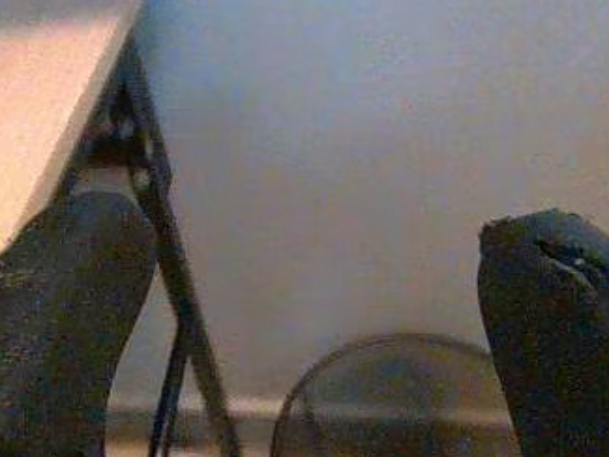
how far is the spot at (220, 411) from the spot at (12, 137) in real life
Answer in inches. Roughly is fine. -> 23 inches
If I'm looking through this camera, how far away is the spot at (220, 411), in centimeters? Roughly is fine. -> 84 centimeters
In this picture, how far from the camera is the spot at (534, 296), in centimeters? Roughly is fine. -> 9 centimeters
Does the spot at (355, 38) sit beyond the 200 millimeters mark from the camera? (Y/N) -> Y
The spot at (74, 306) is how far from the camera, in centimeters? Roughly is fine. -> 7 centimeters
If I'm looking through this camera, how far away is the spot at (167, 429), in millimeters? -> 718 millimeters
